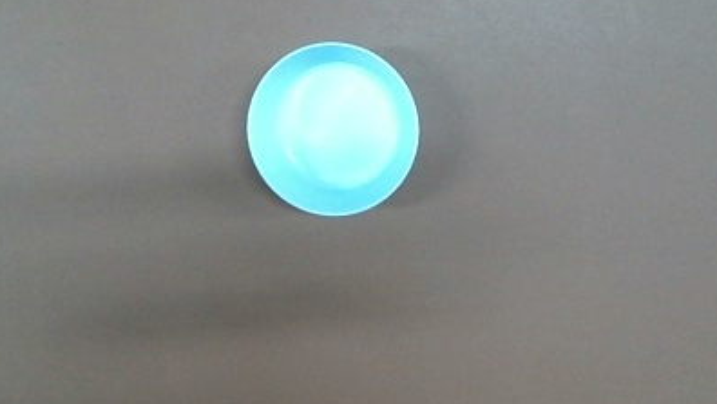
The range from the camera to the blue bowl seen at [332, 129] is 53 cm.
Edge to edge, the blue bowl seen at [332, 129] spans 13 cm.
